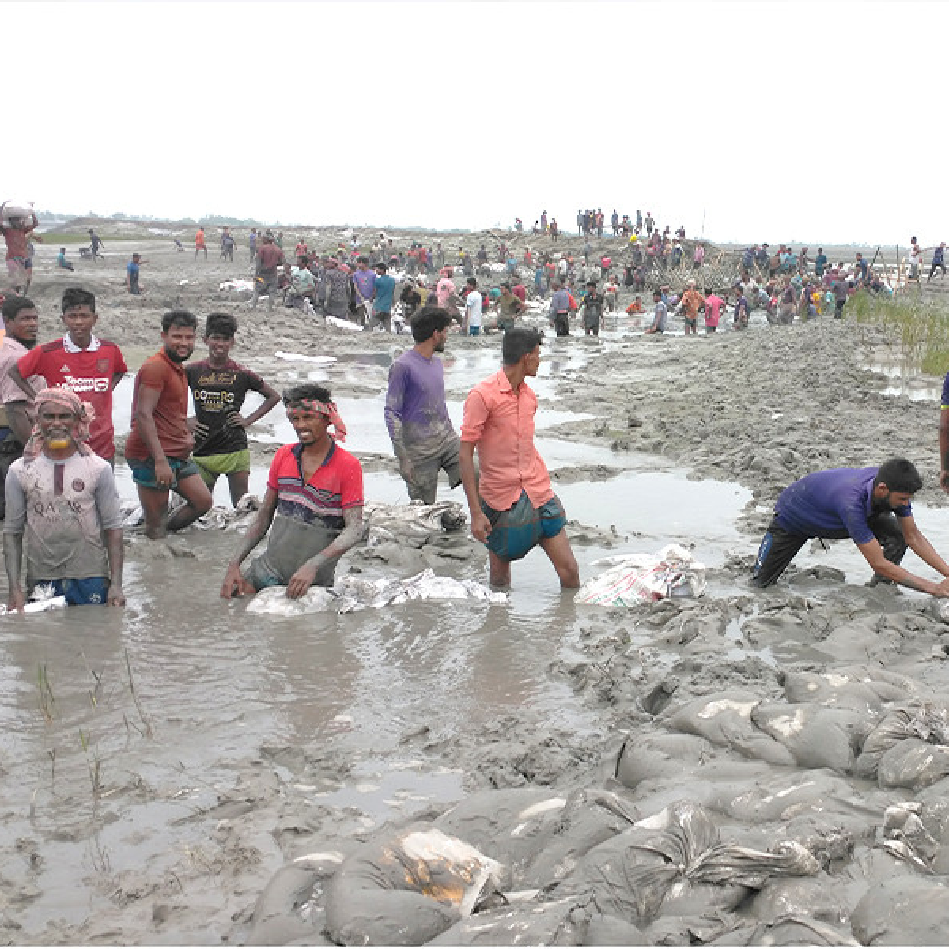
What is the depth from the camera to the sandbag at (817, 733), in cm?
355.5
